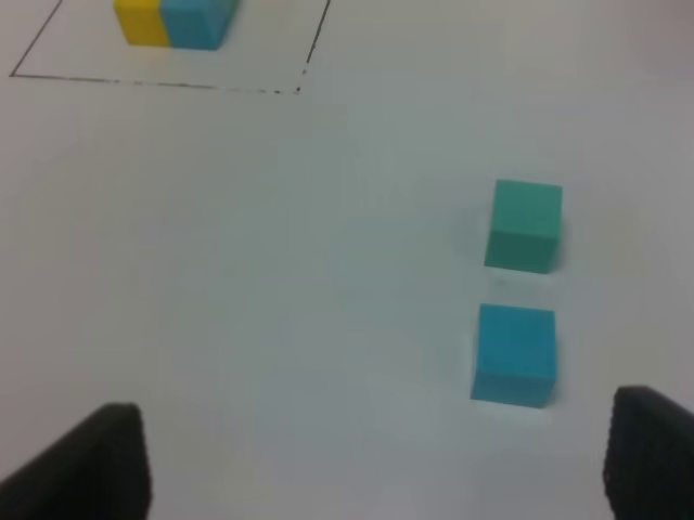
Q1. How far apart, point to point, are the teal-green cube at (524,225) and the blue cube at (515,354)?
Options: 8.4 centimetres | 23.2 centimetres | 14.0 centimetres
A1. 8.4 centimetres

Q2. i wonder if the teal-green cube at (524,225) is wider than 8 centimetres
Options: No | Yes
A2. No

Q3. Estimate how far from the lens the teal-green cube at (524,225) is.
Options: 38.4 centimetres | 23.2 centimetres | 14.0 centimetres | 8.4 centimetres
A3. 38.4 centimetres

Q4. What's the distance to the blue cube at (515,354) from the camera position?
Options: 61.8 centimetres | 33.9 centimetres | 112.7 centimetres
A4. 33.9 centimetres

